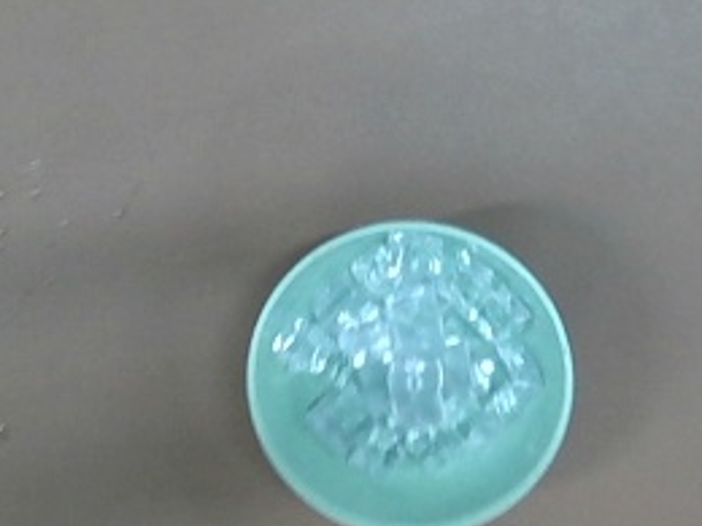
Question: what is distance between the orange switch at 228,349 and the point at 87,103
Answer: not found

Question: camera to the point at 79,190 distance pls
Answer: 19.1 inches

Question: Compute the depth of the bowl at 292,441 in camera coordinates.
Answer: 17.9 inches

